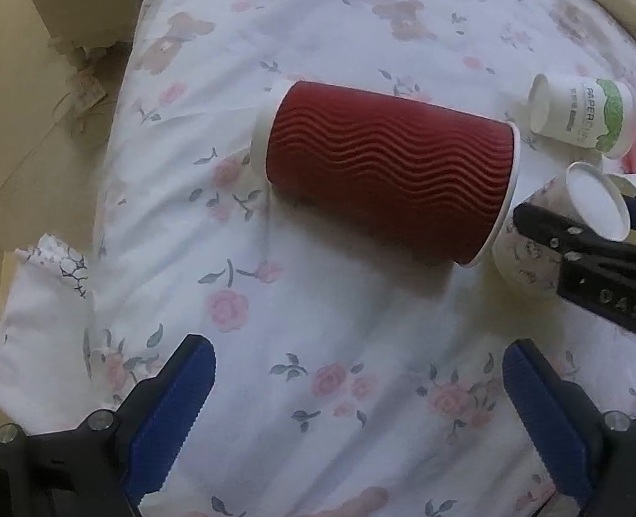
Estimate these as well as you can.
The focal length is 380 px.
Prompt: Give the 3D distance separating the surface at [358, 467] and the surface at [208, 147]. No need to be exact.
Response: 196 mm

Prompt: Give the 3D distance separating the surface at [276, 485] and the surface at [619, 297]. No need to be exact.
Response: 175 mm

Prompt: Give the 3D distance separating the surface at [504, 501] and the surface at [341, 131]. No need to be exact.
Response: 226 mm

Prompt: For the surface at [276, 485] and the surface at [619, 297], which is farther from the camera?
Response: the surface at [276, 485]

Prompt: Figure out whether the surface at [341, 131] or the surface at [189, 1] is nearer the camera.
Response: the surface at [341, 131]

